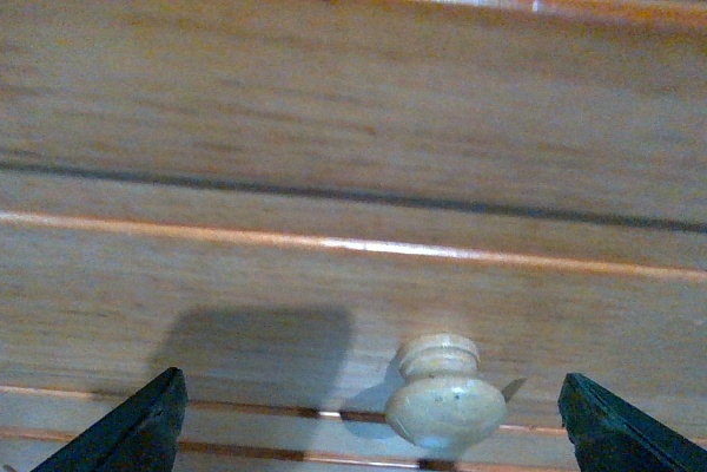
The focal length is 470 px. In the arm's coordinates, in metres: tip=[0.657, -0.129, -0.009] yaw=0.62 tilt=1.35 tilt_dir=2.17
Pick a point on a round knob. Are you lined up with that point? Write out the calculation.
Round knob: pixel (444, 394)
Spot straight below the gripper: (370, 389)
Gap right in the picture ≈ 0.012 m
Gap up in the picture ≈ -0.009 m
Picture right, in the arm's axes = (cos(yaw), sin(yaw)) = (cos(0.62), sin(0.62)) = (0.814, 0.581)
Picture up, in the arm's axes = (-sin(yaw), cos(yaw)) = (-0.581, 0.814)
Move = gap right × picture right + gap up × picture up = 0.012 × (0.814, 0.581) + (-0.009) × (-0.581, 0.814) = (0.015, 0.000) m
Goal = tip + move = (0.657, -0.129) + (0.015, 0.000) = (0.672, -0.129) m
Distance to move = √(0.015² + 0.000²) = 0.015 m
Lined up (within 0.02 m)? 0.015 < 0.02, so yes
